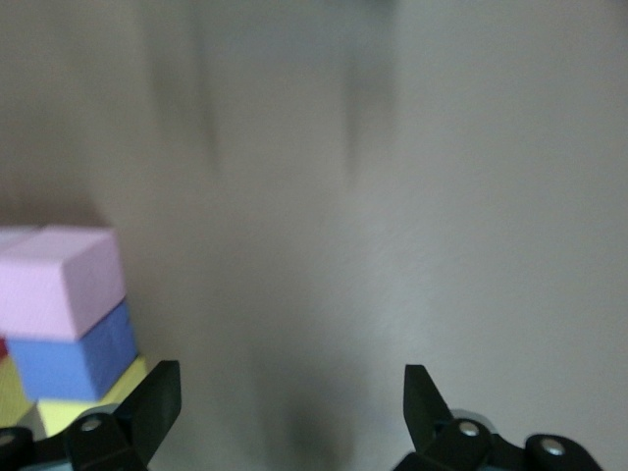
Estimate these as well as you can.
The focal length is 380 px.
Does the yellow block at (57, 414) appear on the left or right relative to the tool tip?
left
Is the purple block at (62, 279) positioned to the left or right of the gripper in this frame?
left
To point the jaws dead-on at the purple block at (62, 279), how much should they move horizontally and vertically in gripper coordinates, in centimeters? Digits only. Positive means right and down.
[-16.1, -2.8]
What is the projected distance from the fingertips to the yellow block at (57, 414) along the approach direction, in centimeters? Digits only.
13.9
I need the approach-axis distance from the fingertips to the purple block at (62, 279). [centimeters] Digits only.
9.2
